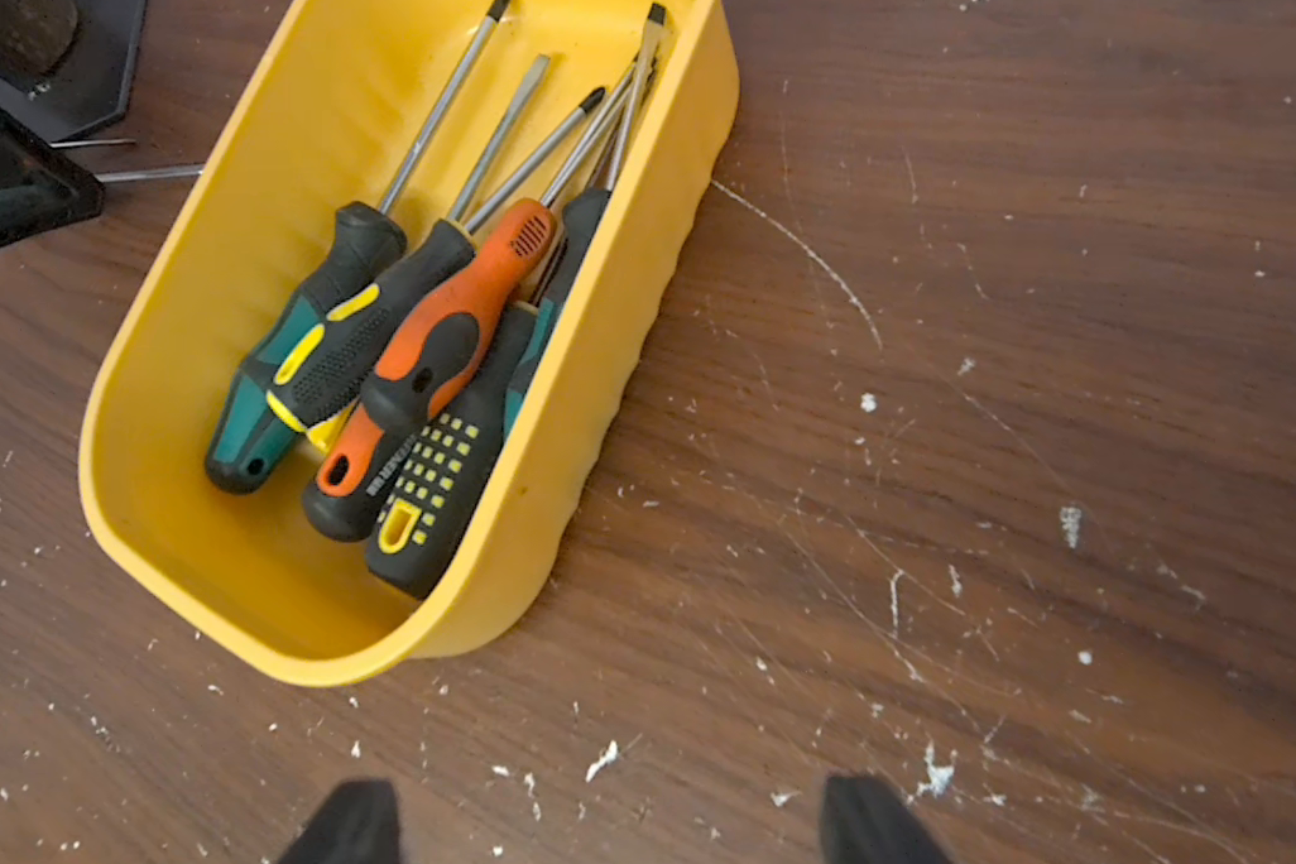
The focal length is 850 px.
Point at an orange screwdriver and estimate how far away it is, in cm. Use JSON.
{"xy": [436, 350], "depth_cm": 26.6}
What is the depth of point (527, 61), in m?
0.352
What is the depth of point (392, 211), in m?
0.346
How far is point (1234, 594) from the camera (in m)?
0.201
